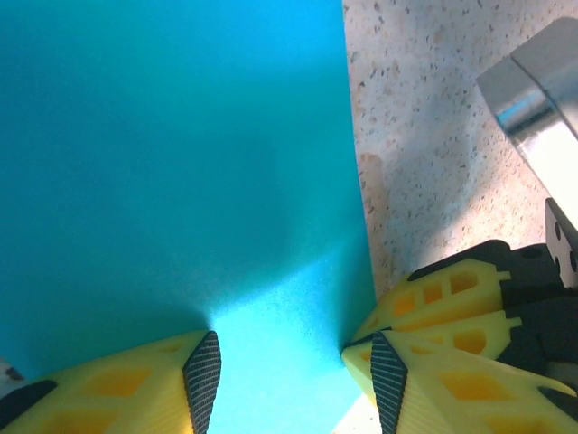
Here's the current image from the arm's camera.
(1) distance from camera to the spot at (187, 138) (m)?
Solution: Its depth is about 0.073 m.
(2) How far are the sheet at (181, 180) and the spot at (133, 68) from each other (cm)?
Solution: Around 2.3 cm, point to point.
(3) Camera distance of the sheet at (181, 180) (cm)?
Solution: About 7.5 cm.
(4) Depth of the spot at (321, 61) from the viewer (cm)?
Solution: 8.9 cm, roughly.
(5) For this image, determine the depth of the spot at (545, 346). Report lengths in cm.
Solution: The spot at (545, 346) sits about 8.6 cm away.
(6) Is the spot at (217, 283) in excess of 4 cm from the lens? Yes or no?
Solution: yes
